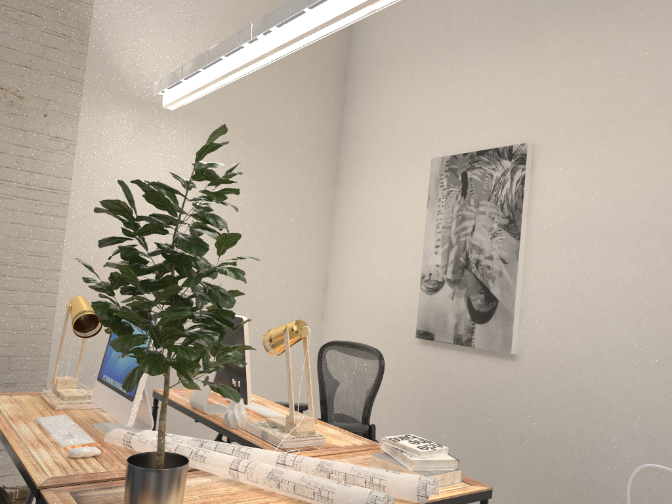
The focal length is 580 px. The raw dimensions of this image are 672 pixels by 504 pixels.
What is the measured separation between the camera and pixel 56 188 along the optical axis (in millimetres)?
3444

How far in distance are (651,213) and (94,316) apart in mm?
2656

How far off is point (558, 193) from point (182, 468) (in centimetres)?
245

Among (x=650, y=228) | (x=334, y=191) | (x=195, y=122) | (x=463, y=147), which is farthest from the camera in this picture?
(x=334, y=191)

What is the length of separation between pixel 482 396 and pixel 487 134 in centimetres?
158

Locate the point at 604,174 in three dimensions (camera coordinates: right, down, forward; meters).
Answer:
(1.36, -0.44, 2.94)

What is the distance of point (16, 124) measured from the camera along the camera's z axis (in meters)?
3.31

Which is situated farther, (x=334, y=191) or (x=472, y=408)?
(x=334, y=191)

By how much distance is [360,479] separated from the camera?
1869mm

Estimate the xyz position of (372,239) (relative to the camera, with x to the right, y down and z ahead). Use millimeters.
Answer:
(269, -161, 4294)

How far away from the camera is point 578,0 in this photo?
10.4 feet

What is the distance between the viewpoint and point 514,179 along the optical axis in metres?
3.31

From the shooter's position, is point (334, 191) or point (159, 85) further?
point (334, 191)

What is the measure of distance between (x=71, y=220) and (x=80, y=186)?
0.21 metres

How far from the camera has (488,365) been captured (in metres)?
3.36

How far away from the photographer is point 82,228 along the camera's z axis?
3535 mm

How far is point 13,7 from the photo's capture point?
3.29 meters

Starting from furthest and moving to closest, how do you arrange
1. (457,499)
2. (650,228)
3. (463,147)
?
(463,147), (650,228), (457,499)

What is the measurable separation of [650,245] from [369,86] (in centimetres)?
252

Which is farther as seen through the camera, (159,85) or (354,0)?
(159,85)

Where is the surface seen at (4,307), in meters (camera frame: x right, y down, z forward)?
(-1.87, 0.26, 3.29)

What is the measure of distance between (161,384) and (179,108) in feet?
6.06

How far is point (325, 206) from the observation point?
466 centimetres
